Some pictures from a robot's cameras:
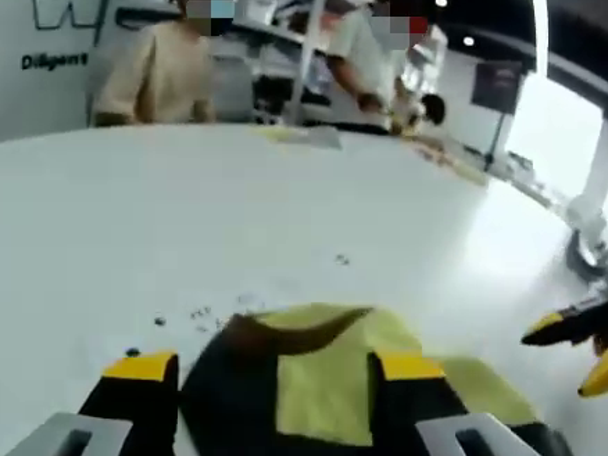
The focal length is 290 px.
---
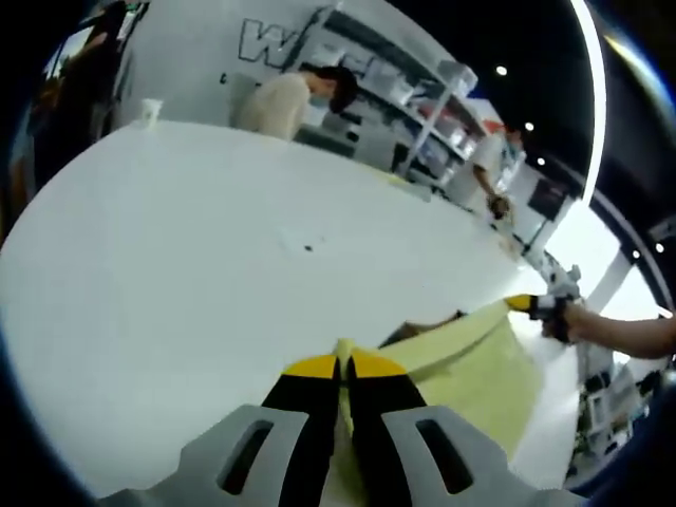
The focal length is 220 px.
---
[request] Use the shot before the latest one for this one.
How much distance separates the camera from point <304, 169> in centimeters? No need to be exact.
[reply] 59 cm
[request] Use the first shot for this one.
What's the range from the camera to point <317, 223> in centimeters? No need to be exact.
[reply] 40 cm
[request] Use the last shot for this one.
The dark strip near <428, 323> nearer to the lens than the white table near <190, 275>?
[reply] No
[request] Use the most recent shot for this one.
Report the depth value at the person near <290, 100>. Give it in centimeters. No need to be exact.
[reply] 73 cm
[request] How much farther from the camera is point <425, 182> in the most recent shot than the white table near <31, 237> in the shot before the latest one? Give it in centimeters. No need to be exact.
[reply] 227 cm
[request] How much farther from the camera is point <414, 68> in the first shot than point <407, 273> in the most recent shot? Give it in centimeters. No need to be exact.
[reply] 327 cm
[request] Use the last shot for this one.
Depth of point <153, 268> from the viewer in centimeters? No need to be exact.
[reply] 16 cm
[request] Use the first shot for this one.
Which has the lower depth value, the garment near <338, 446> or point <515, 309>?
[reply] The garment near <338, 446>
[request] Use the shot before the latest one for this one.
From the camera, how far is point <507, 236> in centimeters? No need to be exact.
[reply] 62 cm
